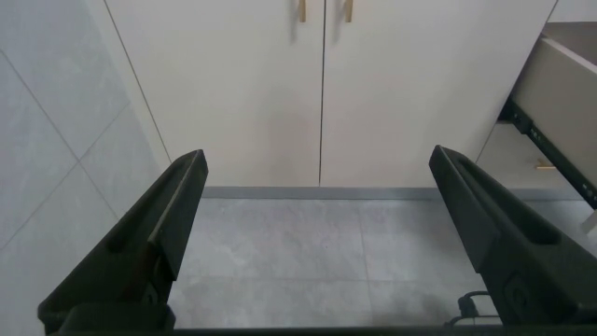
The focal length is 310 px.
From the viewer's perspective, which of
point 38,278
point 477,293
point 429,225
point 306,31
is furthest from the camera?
point 429,225

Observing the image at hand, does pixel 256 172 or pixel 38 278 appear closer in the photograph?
pixel 38 278

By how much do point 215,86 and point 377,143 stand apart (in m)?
0.408

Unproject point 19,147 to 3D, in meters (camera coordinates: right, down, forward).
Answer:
(-0.388, -0.033, 0.420)

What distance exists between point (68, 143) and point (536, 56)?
87.0 cm

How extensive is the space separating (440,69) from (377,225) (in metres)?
0.481

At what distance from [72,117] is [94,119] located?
0.055 m

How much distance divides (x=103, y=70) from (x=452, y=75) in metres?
0.703

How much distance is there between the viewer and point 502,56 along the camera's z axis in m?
0.593

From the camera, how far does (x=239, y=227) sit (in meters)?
0.935

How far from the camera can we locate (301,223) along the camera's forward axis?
36.92 inches

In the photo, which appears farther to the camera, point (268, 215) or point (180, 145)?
point (268, 215)

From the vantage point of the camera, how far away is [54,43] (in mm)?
479

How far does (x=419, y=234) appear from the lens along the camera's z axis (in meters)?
0.887

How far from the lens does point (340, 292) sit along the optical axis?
0.768 meters

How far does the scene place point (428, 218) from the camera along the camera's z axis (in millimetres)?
928

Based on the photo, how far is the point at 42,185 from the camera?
0.459 metres

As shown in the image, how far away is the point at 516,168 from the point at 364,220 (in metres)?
0.435

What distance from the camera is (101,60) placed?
1.922ft

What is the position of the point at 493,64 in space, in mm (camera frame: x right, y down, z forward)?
(396, -213, 605)

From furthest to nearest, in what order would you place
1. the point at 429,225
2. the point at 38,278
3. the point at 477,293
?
the point at 429,225 → the point at 477,293 → the point at 38,278

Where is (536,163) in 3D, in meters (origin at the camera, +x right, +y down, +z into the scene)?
(0.639, -0.018, 0.801)

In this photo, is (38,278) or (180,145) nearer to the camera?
(38,278)
